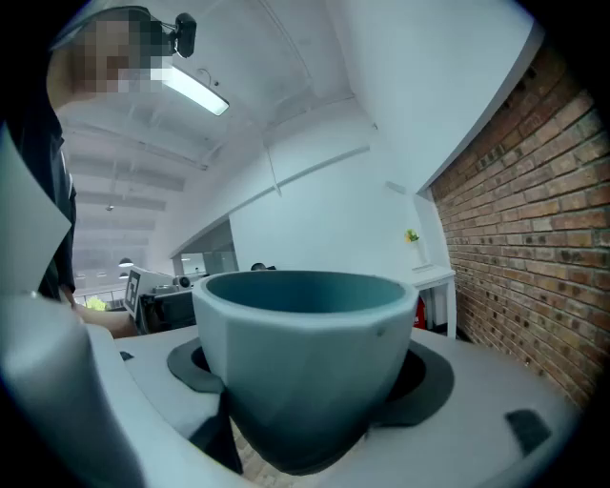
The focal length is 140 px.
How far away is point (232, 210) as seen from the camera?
2082 millimetres

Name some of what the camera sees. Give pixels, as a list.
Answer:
- cup (305, 373)

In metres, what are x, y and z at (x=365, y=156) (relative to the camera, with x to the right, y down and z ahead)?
(0.656, -0.978, 1.355)

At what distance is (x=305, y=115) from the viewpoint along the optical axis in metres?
1.53

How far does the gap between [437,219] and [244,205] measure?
2.35 meters

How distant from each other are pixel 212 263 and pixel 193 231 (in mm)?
1246

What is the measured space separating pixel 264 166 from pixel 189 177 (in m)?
2.34

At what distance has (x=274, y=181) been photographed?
1734 millimetres

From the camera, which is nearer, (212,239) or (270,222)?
(270,222)

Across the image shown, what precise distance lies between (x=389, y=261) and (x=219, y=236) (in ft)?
10.35

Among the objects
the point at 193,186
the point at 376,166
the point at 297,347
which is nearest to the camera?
the point at 297,347

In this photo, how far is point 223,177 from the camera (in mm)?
2138

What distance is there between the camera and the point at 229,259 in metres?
3.20

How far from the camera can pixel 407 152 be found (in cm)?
92.1

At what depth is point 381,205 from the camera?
1.33 m

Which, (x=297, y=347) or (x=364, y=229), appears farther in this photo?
(x=364, y=229)

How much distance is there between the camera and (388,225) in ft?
4.33

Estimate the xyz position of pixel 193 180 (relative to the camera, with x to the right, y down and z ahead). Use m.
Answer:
(-2.478, -1.455, 2.549)
